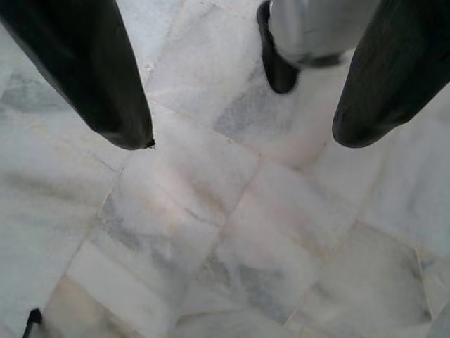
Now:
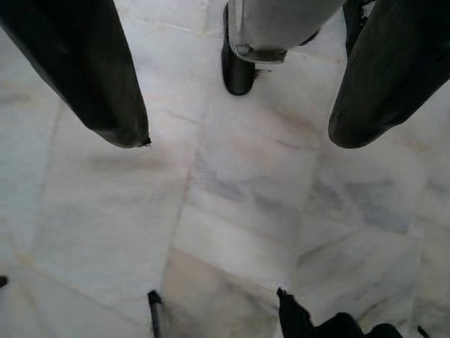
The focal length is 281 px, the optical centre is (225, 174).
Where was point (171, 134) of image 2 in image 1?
[89, 174]
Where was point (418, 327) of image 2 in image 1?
out of view
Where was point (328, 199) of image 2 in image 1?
[219, 274]
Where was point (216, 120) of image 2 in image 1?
[133, 174]
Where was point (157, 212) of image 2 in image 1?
[60, 239]
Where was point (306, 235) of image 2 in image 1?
[191, 299]
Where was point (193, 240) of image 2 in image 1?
[85, 274]
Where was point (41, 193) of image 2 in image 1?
out of view
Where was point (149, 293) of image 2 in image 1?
[31, 311]
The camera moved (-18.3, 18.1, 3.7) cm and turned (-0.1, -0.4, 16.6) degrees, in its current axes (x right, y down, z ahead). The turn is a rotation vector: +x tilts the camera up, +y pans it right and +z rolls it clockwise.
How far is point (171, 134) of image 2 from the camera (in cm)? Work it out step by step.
Match in image 1: (89, 174)
Lens distortion: small
With the camera's turn undone = (89, 174) rotated by (0.1, 0.4, -16.6) degrees = (97, 212)
Disparity in y = 212 − 134 = 78 px
Pixels from centre = 212 − 174 = 38 px
Depth = (focal length × move down − pixels from centre × move ahead) / disparity = (281 × 18.1 − 38 × 3.7) / 78 = (5086.1 − 140.6) / 78 = 4945.5 / 78 = 63.4 cm
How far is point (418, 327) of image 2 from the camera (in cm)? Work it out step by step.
Match in image 1: out of view, so can't triangulate
Estimated depth ≈ 73.9 cm
